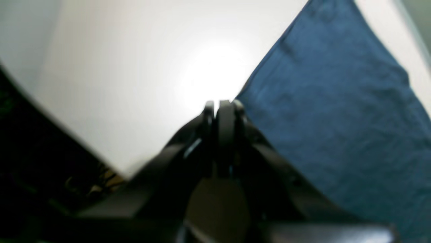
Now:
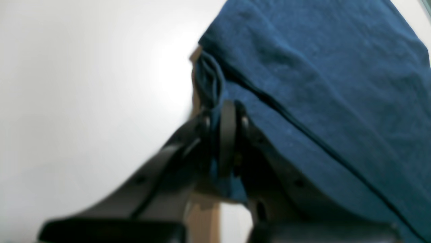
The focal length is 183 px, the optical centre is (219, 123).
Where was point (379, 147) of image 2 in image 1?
[359, 127]
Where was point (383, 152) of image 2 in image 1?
[361, 131]
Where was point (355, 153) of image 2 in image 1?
[343, 127]
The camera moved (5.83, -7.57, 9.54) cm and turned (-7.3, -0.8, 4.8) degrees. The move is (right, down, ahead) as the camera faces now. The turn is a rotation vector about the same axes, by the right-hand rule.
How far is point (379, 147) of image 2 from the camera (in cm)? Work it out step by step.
In image 1: (359, 127)
Lens distortion: small
Without the rotation = (359, 127) rotated by (7.3, 0.8, -4.8) degrees = (363, 91)
Shift in y = 91 − 147 = -56 px
Pixels from centre = 91 − 123 = -32 px
Depth = (focal length × move down − pixels from centre × move ahead) / shift = (183 × (-7.57) − (-32) × 9.54) / (-56) = (-1385.31 − (-305.28)) / (-56) = -1080.03 / (-56) = 19.3 cm
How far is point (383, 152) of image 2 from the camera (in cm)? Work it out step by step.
In image 1: (361, 131)
Lens distortion: small
Without the rotation = (361, 131) rotated by (7.3, 0.8, -4.8) degrees = (365, 95)
Shift in y = 95 − 152 = -57 px
Pixels from centre = 95 − 123 = -28 px
Depth = (focal length × move down − pixels from centre × move ahead) / shift = (183 × (-7.57) − (-28) × 9.54) / (-57) = (-1385.31 − (-267.12)) / (-57) = -1118.19 / (-57) = 19.6 cm
